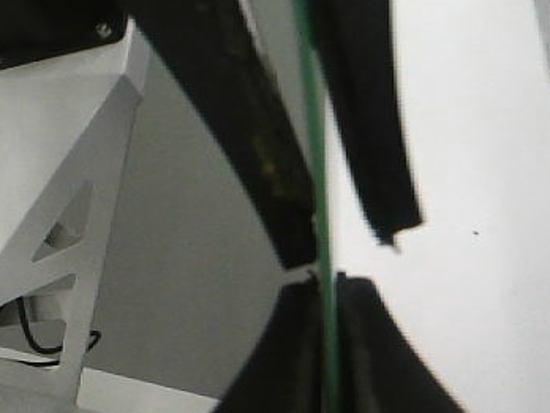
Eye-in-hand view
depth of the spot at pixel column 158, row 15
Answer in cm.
Approximately 10.5 centimetres
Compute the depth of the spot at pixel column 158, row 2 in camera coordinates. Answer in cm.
Approximately 10.4 centimetres
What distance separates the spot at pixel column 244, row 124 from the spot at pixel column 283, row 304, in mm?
Approximately 25 millimetres
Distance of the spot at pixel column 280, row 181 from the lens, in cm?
Approximately 11.0 centimetres
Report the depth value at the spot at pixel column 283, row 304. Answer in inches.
Approximately 4.2 inches
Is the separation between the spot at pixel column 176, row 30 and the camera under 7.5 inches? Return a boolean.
True
